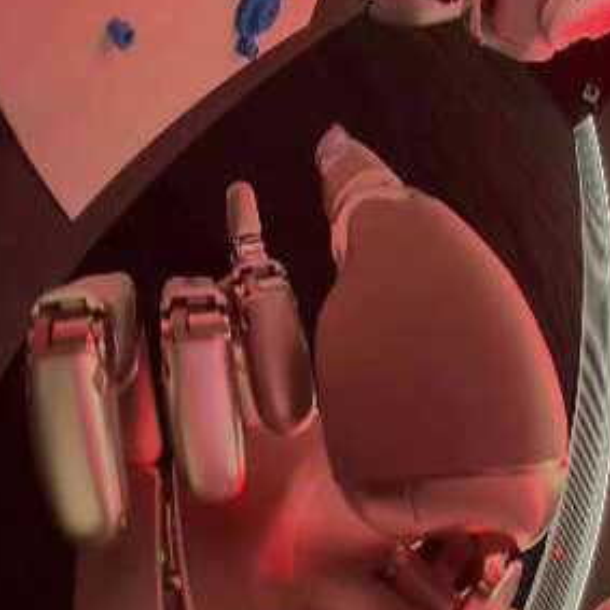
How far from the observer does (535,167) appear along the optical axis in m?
1.240

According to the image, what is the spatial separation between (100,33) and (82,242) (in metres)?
0.203

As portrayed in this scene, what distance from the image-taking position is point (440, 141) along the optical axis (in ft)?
3.272

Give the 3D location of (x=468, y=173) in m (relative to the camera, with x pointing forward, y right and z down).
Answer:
(1.021, 0.679, -0.419)

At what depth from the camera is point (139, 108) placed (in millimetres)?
204

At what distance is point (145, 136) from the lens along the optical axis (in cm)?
24.0

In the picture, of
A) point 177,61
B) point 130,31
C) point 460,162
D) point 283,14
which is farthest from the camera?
point 460,162

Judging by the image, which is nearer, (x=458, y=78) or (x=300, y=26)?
(x=300, y=26)

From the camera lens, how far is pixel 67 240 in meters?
0.236

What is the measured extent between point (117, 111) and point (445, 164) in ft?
3.618

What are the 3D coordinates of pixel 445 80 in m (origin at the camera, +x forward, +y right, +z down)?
(1.095, 0.669, -0.838)

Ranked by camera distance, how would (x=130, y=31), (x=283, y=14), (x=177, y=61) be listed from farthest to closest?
(x=283, y=14) → (x=177, y=61) → (x=130, y=31)

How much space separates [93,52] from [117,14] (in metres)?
0.024

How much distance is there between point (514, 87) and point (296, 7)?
1948 millimetres

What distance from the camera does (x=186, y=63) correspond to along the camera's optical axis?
21.7 centimetres

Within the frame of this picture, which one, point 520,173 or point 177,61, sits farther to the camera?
point 520,173

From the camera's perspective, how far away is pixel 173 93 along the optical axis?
0.232 m

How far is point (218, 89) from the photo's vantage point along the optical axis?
303 mm

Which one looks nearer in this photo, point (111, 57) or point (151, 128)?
point (111, 57)

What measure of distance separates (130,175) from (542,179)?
188.0cm

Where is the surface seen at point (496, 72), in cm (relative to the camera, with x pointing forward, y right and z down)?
(133.2, 123.1, -115.2)

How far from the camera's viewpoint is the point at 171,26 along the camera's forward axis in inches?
6.54

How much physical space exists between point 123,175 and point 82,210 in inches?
2.12
